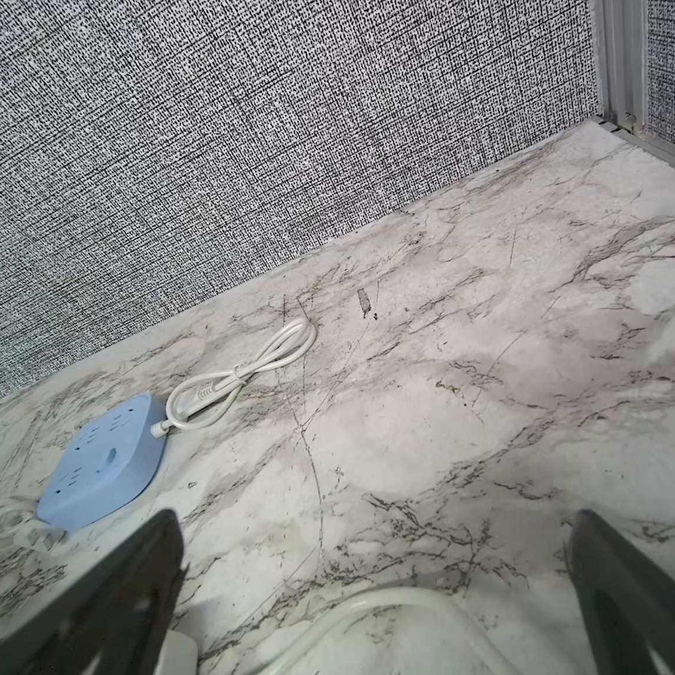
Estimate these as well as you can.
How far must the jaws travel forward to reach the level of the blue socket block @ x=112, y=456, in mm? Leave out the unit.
186
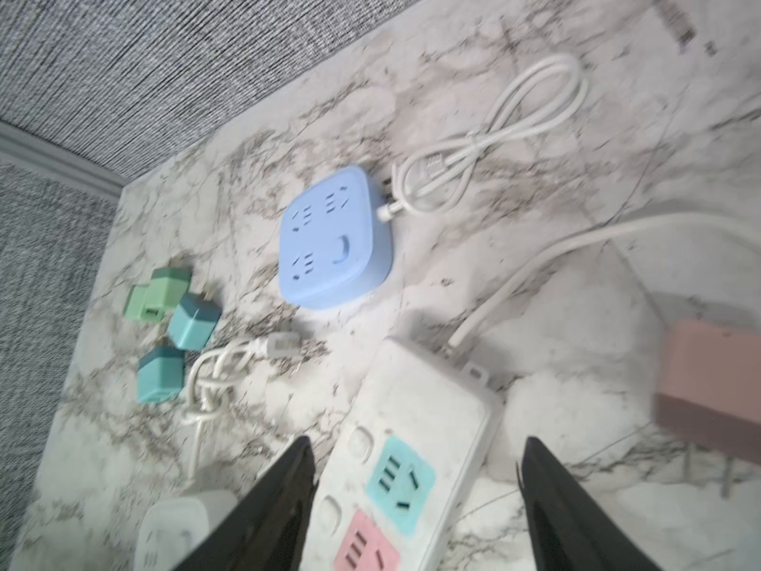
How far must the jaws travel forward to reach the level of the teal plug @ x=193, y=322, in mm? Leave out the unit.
211
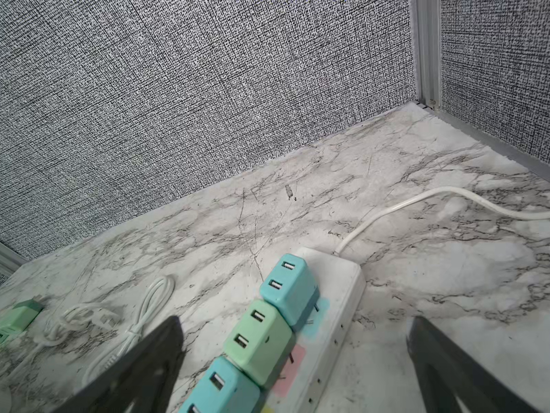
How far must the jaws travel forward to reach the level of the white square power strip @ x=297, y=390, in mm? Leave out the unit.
31
